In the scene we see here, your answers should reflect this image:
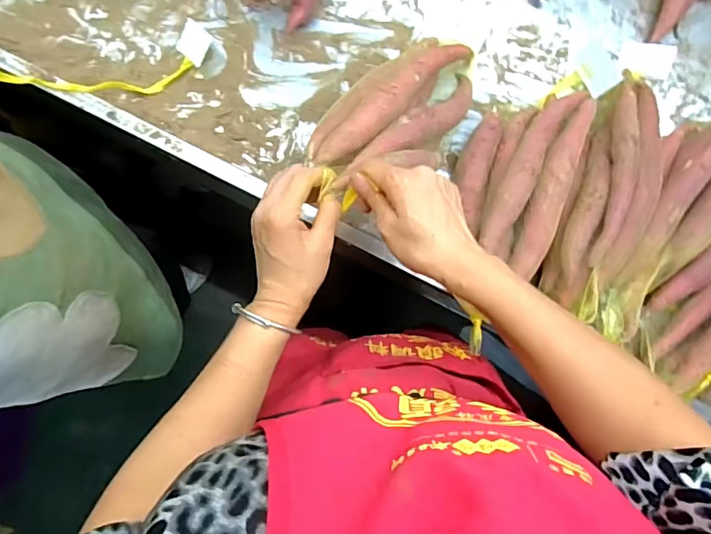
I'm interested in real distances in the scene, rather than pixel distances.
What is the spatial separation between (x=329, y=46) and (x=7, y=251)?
0.422 meters

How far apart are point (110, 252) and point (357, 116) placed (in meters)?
0.382

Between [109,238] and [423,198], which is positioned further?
[109,238]

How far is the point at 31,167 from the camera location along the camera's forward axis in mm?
621

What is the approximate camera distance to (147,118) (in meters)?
0.603

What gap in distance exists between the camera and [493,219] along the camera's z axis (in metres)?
0.548

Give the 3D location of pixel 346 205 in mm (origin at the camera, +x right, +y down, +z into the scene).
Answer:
(-8, -57, 463)

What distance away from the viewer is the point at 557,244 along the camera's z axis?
573 mm

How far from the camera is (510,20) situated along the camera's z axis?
64.0 centimetres

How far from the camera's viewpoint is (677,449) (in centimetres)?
31.6

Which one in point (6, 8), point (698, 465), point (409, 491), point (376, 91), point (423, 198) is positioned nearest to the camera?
point (409, 491)

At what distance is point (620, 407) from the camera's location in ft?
1.119

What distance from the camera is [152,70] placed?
0.612 m

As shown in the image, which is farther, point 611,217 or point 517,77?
point 517,77

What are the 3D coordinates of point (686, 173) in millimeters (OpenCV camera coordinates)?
(387, -110, 568)

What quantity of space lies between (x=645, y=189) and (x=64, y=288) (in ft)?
2.143

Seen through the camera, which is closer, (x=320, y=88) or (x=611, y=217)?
(x=611, y=217)

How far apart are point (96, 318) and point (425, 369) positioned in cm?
38.9

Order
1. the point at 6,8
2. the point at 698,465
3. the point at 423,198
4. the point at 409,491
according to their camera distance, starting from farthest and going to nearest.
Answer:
1. the point at 6,8
2. the point at 423,198
3. the point at 698,465
4. the point at 409,491

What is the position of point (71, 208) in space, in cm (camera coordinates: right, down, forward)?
(-35.5, -7.4, 63.9)

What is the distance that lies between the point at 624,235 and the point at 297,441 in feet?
1.446

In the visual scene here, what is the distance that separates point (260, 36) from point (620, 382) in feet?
1.810

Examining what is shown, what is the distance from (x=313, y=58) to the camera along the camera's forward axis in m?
0.627
